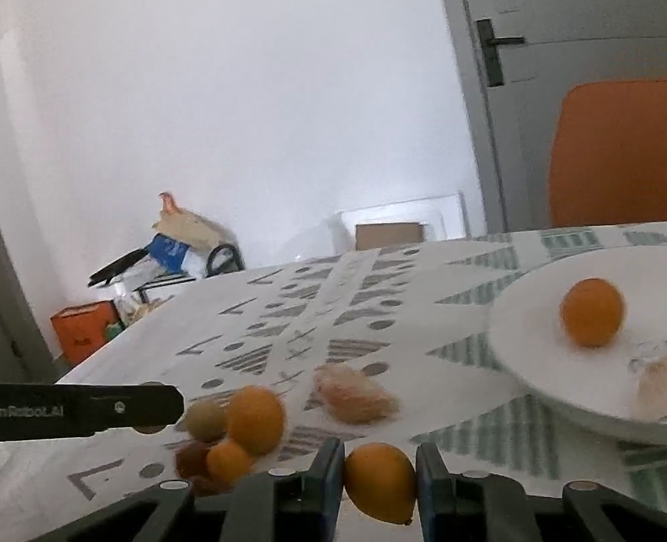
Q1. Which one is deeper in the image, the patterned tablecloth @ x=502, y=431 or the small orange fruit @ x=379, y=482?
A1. the patterned tablecloth

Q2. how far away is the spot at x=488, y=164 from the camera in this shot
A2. about 1.621 meters

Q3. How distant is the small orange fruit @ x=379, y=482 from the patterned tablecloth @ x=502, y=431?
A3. about 0.141 meters

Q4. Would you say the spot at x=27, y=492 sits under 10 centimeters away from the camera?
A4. no

